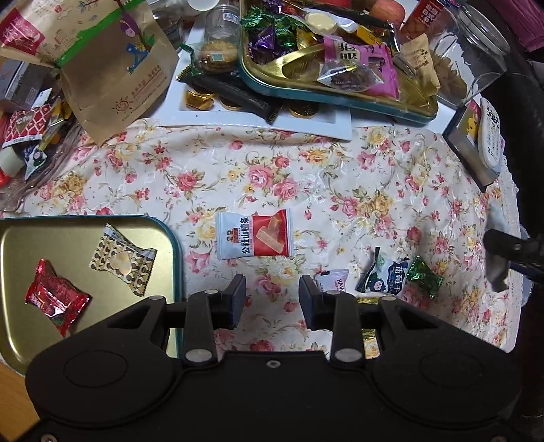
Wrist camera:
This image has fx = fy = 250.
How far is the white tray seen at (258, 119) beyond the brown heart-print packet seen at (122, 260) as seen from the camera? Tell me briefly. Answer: Roughly 0.049 m farther from the camera.
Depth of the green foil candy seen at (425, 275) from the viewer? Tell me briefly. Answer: It's about 0.267 m away.
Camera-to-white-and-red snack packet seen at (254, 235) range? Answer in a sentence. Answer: The camera is 0.251 m from the white-and-red snack packet seen at (254, 235).
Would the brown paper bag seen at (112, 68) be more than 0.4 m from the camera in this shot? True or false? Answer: False
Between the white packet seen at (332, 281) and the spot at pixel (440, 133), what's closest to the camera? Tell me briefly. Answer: The white packet seen at (332, 281) is in front.
